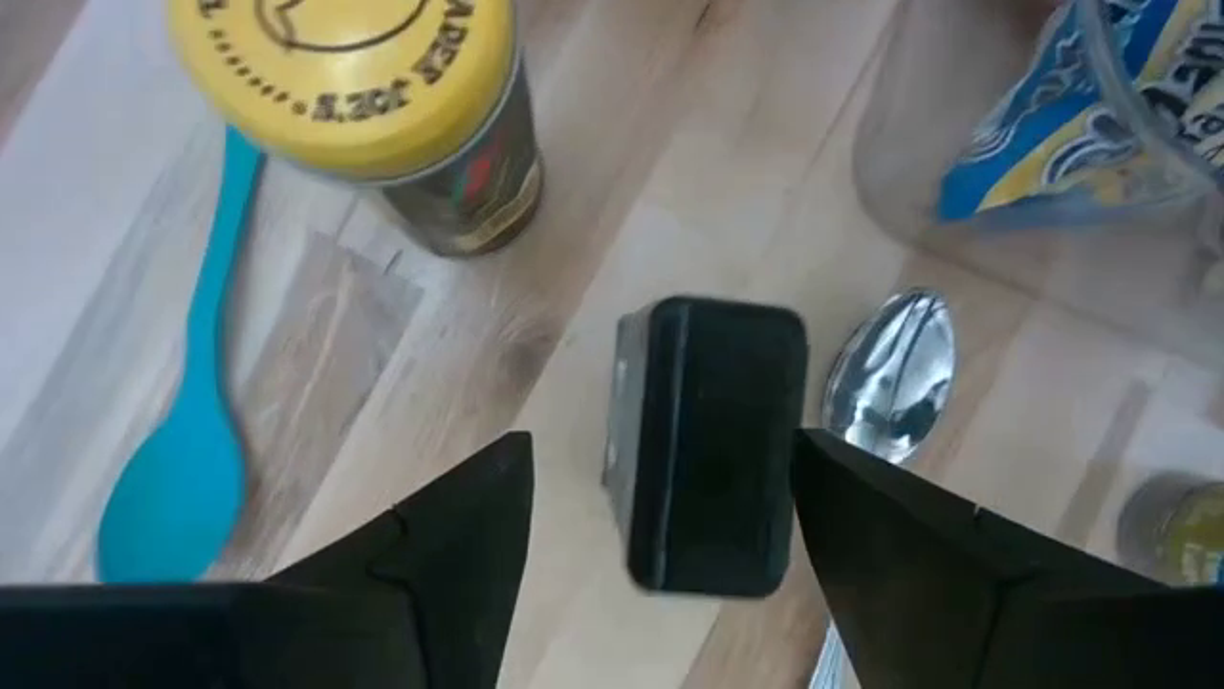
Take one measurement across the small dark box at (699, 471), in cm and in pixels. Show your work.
Real span ≈ 5.5 cm
Edge pixels: (688, 593), (715, 301)
Span in the image = √((715 - 688)² + (593 - 301)²) = 293 px
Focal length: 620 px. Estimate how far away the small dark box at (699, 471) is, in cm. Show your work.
Depth = focal length · real span / span in the image = 620 · 5.5 / 293 = 11.6 cm
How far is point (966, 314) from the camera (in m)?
0.21
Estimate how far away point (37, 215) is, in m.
0.18
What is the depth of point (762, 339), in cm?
11.7
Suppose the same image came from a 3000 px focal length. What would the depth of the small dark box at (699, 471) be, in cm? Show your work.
Depth = focal length · real span / span in the image = 3000 · 5.5 / 293 = 56.3 cm
